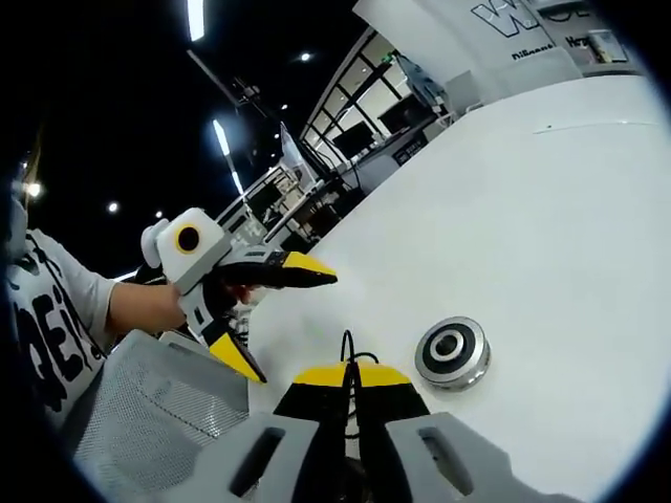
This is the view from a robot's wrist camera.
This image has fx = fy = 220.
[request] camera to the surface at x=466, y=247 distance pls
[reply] Approximately 18 cm
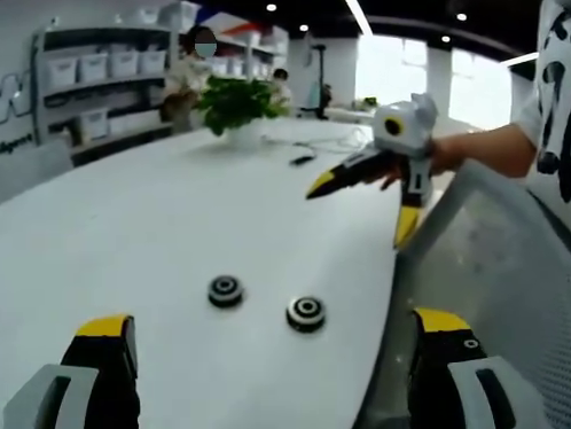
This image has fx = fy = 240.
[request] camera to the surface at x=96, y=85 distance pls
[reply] Approximately 143 cm
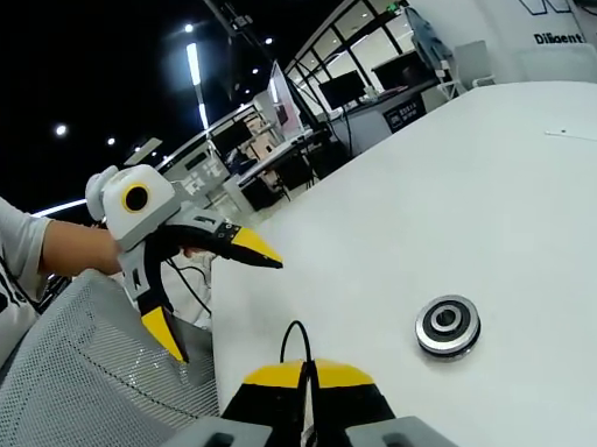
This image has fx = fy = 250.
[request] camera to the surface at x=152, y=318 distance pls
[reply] Approximately 15 cm
